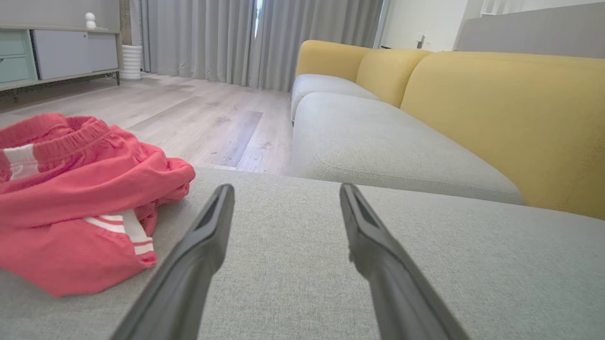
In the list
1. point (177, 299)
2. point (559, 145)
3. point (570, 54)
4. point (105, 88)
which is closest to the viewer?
point (177, 299)

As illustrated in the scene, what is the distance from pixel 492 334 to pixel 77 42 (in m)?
2.723

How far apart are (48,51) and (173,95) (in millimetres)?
962

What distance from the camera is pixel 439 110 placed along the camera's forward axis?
4.042 ft

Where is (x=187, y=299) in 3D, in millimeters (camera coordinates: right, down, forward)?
(-28, 31, 63)

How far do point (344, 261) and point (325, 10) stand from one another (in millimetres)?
3657

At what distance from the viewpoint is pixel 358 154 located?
69.5cm

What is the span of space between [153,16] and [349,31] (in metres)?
2.445

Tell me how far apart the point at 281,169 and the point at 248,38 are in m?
2.655

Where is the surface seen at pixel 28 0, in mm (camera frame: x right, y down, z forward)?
(-2010, -1252, 1756)

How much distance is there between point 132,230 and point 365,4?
3803mm

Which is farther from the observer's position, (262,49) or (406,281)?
(262,49)

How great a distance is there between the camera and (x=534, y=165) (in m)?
0.733

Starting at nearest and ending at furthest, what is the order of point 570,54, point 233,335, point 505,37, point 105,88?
point 233,335 < point 570,54 < point 505,37 < point 105,88

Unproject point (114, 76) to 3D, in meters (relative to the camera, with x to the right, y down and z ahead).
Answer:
(-1.992, -1.004, 2.718)

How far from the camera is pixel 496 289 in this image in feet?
0.907

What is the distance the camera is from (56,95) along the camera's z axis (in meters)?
1.899

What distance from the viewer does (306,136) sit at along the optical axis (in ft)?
2.957

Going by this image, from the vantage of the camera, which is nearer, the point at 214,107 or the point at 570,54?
the point at 570,54

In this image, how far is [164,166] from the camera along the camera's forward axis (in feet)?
0.952

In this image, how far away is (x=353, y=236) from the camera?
0.294ft

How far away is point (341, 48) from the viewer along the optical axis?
267.2 centimetres

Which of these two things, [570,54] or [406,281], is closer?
[406,281]
